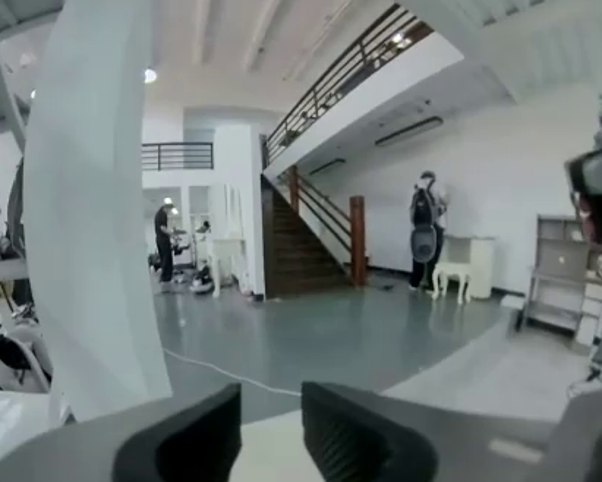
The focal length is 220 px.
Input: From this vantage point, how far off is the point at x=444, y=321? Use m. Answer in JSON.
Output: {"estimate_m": 1.77}
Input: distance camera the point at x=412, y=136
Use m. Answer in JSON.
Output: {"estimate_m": 3.52}
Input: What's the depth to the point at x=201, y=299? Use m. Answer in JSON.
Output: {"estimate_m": 2.44}
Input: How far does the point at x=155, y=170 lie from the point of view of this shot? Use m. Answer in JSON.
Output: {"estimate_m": 4.79}
